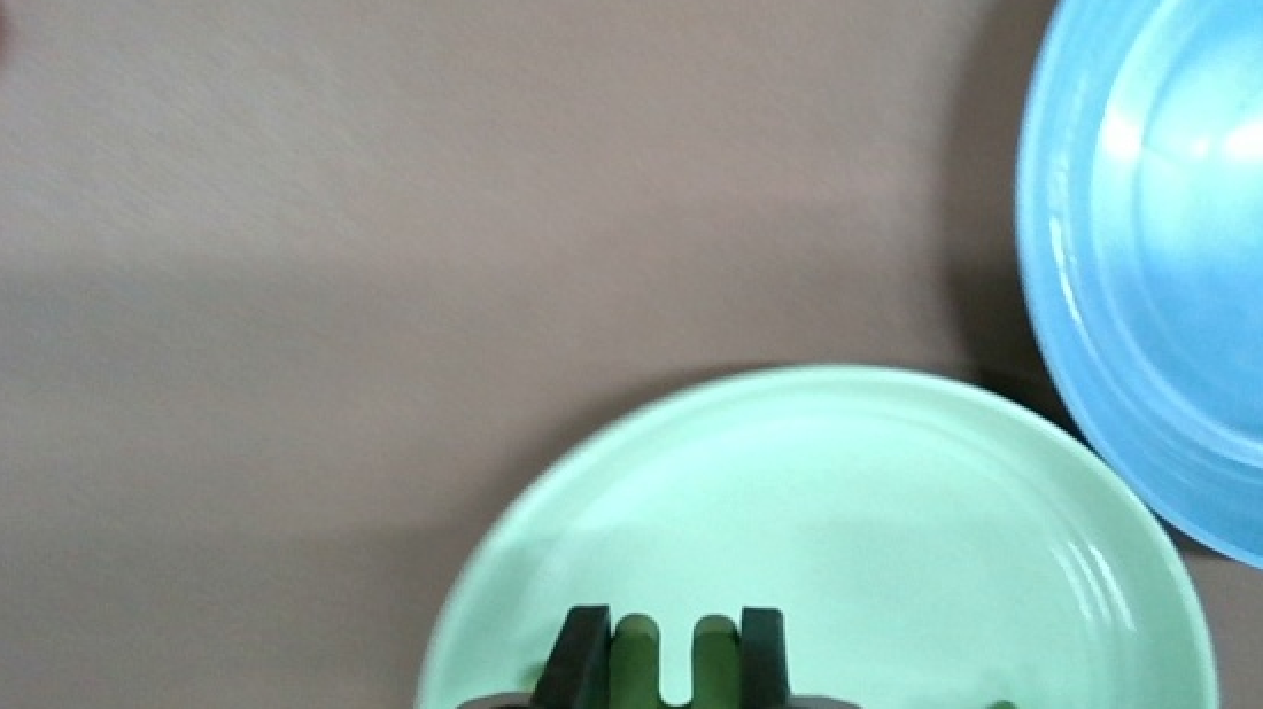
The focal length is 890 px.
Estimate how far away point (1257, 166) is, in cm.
22.3
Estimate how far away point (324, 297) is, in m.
0.222
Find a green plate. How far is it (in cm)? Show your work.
Location: (954, 558)
Edges: (492, 531), (1209, 644)
Size in the image = √((1209 - 492)² + (644 - 531)²) = 726 px
Actual size ≈ 17.5 cm
Depth = focal length · actual size / size in the image = 890 · 17.5 / 726 = 21.5 cm
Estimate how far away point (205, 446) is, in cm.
22.6
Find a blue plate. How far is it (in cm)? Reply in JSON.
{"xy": [1238, 207], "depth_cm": 22.4}
